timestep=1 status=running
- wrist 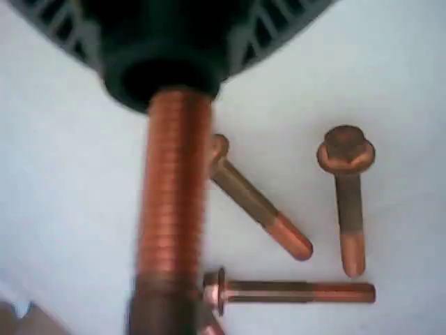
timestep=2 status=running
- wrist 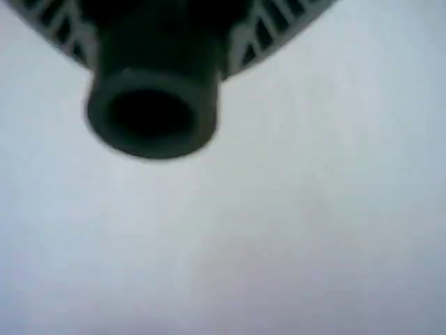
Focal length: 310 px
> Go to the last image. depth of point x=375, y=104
Looks like 0.226 m.
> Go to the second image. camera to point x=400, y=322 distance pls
That's 0.250 m.
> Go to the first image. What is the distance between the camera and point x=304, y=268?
The camera is 0.222 m from point x=304, y=268.
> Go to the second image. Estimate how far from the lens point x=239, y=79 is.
Depth: 0.238 m.
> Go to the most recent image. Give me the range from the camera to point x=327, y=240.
Estimated at 0.249 m.
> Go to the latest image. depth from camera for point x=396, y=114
Around 0.225 m.
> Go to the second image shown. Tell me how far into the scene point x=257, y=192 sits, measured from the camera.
I'd say 0.252 m.
